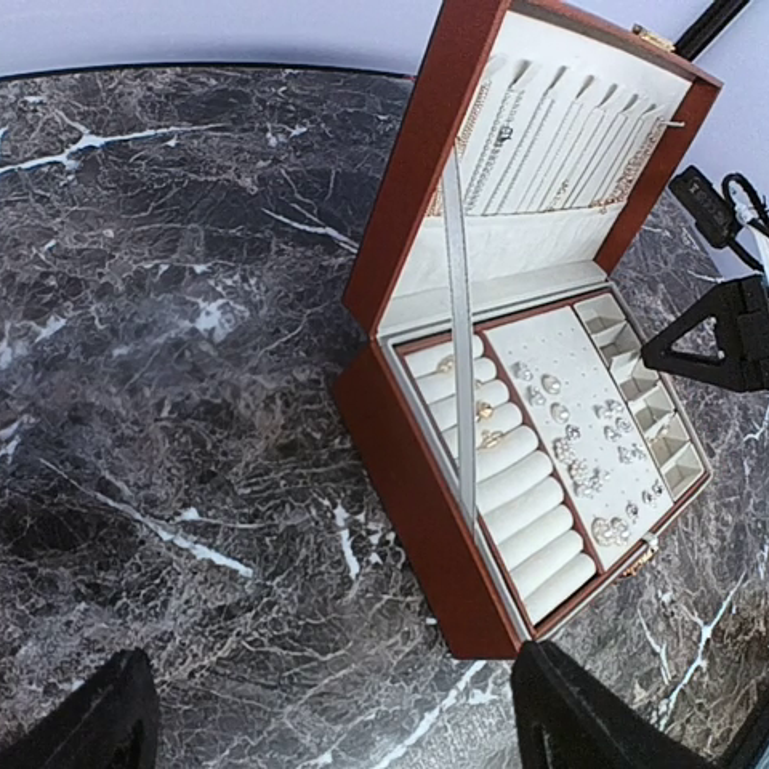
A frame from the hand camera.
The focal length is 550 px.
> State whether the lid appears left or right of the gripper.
right
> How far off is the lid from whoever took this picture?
23.9 centimeters
